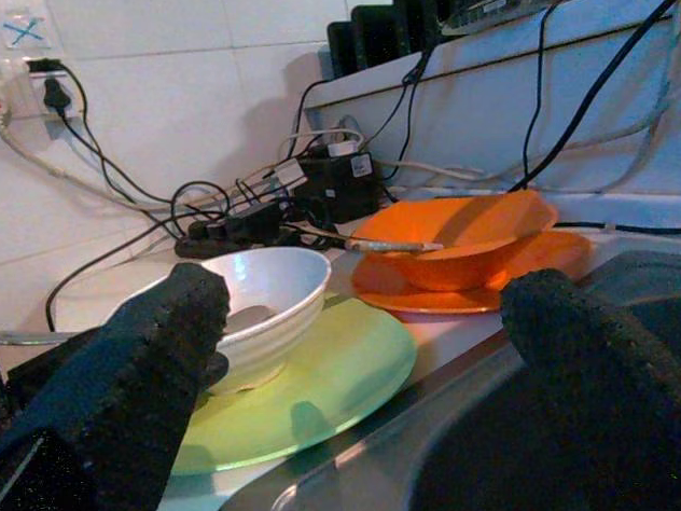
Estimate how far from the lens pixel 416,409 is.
25.1 cm.
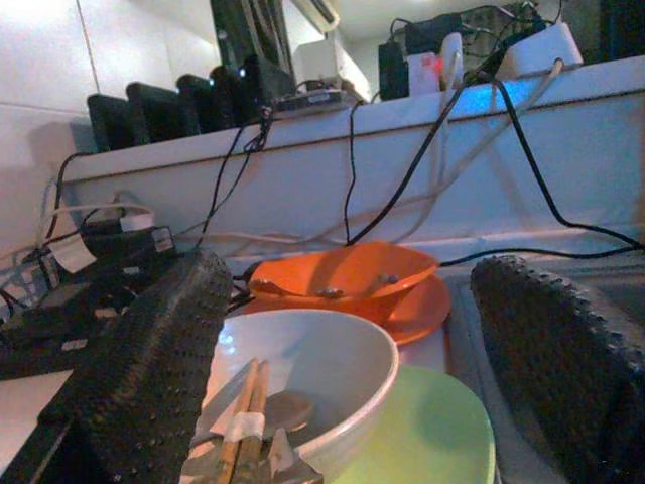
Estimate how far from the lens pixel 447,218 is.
55.4 cm.
